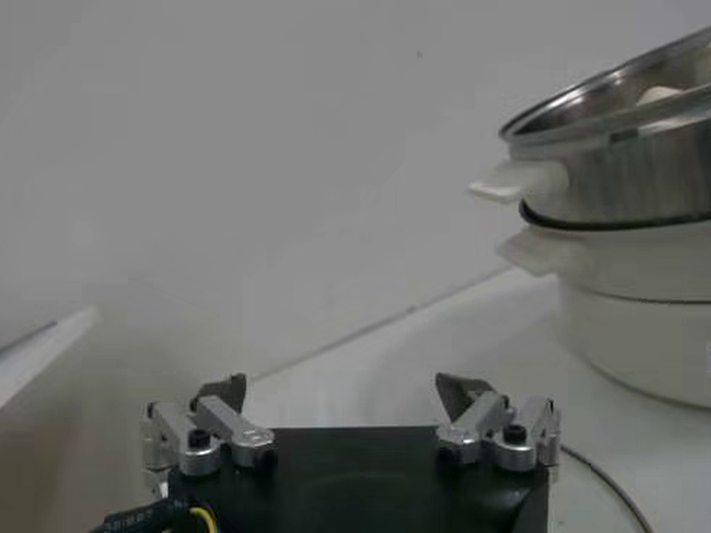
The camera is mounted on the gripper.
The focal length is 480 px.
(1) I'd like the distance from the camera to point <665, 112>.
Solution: about 10.7 inches
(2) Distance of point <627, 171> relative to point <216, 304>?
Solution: about 20.9 inches
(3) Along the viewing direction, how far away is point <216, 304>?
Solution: about 26.4 inches
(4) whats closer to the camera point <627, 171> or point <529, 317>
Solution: point <627, 171>
